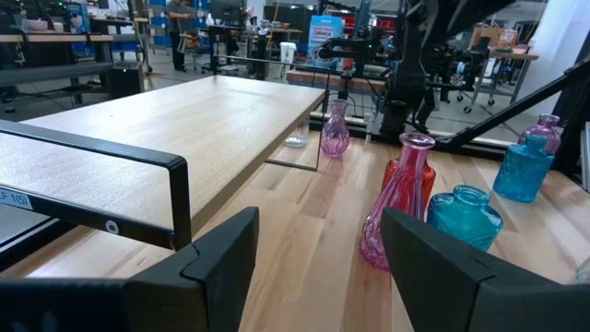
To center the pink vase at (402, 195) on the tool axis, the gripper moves 4 inches right and 3 inches down.
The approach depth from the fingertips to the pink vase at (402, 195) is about 7 inches.
